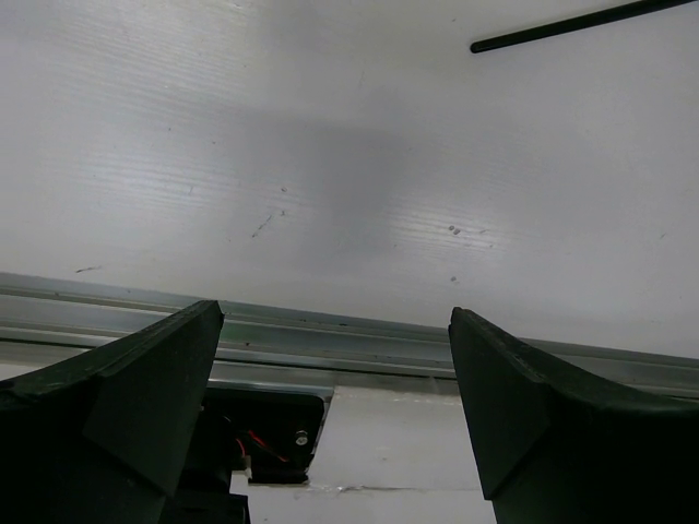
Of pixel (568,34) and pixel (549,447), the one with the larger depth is pixel (568,34).
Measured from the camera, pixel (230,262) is 29 centimeters away.
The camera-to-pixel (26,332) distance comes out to 30 centimeters.
